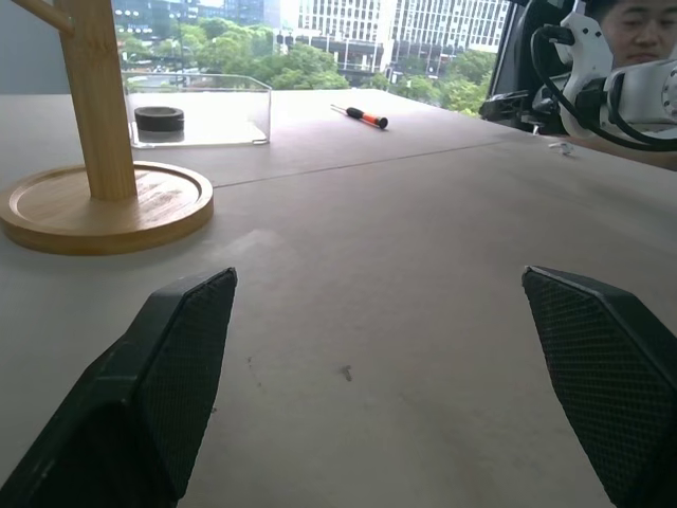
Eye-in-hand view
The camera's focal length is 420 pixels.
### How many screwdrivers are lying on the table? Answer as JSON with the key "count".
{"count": 1}

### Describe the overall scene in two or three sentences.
Two black gripper fingers reach over a light grey table. On the table are a wooden stand, a clear box with a dark round object, and a screwdriver with an orange and black handle. Part of a robot arm and a person's face are at the upper right, and trees and buildings show through a window behind.

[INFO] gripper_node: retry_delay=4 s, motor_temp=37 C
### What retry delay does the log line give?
The log line gives a retry delay of 4 s.

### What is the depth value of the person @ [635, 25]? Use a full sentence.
The person @ [635, 25] lies at roughly 74.7 centimetres from the camera.

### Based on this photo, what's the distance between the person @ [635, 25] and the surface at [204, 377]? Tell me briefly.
Straight-line distance, the person @ [635, 25] to the surface at [204, 377]: 97.9 centimetres.

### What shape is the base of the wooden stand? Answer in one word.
Round

